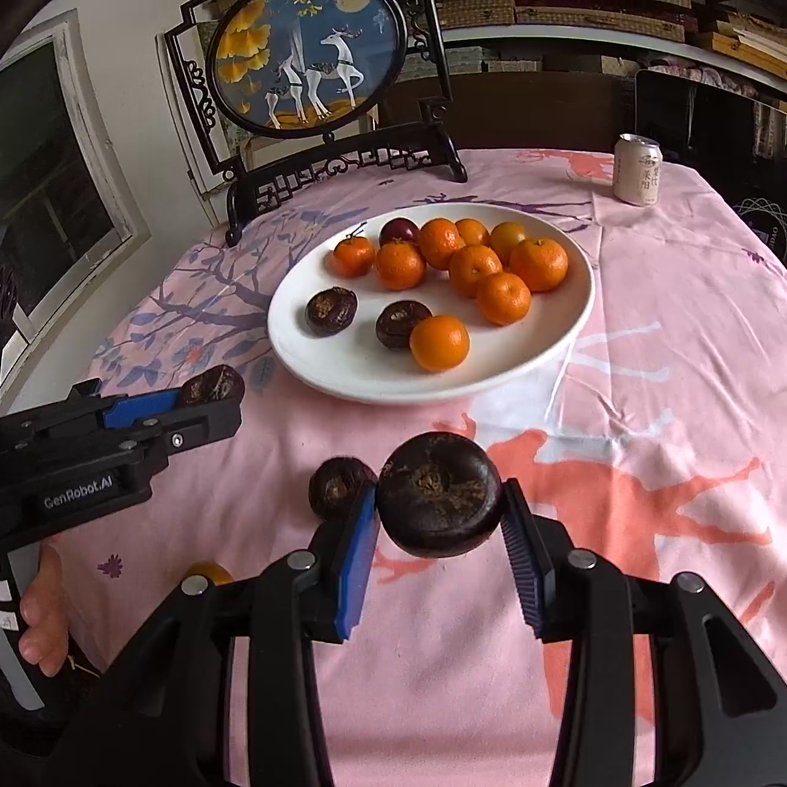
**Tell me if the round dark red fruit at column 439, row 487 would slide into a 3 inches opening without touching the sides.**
yes

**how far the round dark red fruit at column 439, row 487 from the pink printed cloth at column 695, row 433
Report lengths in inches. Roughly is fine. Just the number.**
7

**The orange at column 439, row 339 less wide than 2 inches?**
yes

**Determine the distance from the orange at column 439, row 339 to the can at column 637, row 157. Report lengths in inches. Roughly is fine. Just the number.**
15

